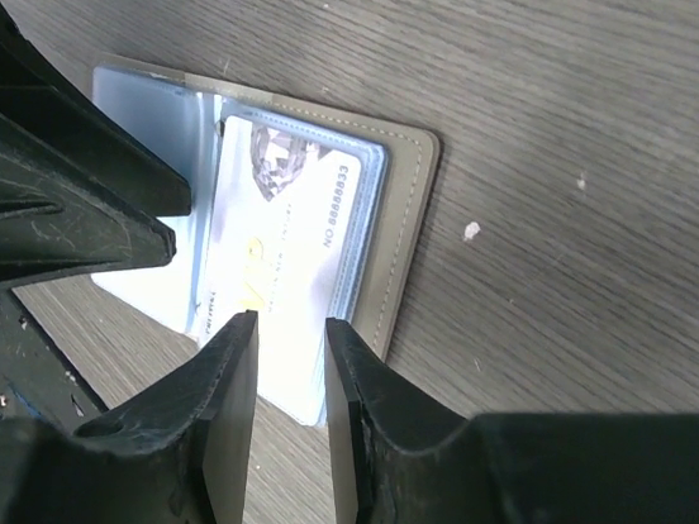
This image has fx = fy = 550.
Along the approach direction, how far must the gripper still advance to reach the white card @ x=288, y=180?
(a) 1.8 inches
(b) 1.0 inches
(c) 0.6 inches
(a) 1.8 inches
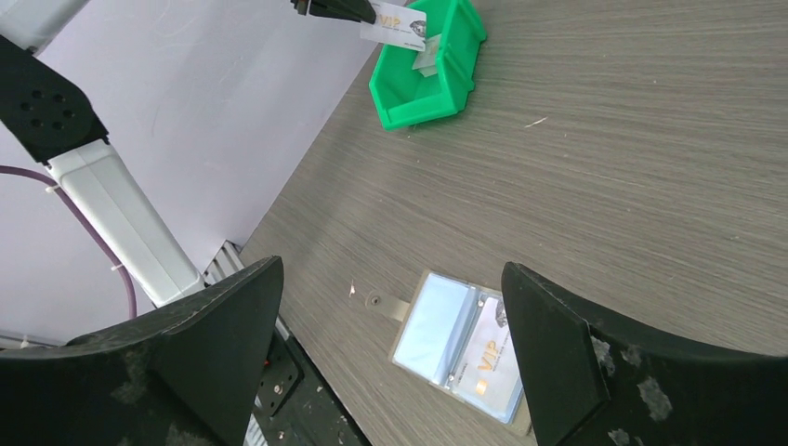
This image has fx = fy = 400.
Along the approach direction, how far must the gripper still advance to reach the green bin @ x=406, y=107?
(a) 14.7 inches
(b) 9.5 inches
(a) 14.7 inches
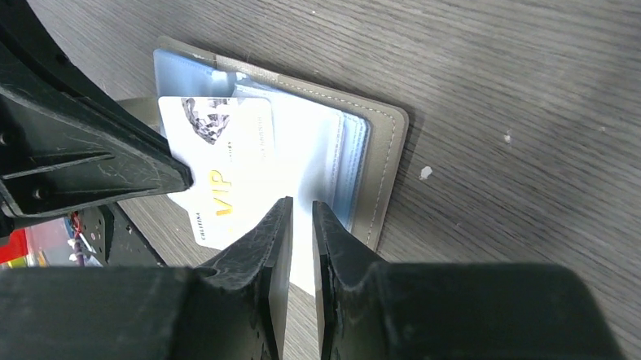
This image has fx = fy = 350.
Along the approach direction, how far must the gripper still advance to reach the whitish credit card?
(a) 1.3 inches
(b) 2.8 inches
(a) 1.3 inches
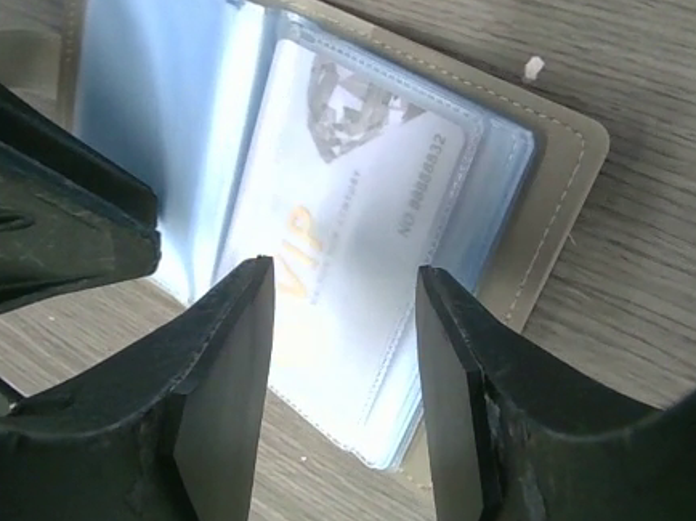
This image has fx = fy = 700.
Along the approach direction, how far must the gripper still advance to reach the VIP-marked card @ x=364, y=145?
1.2 inches
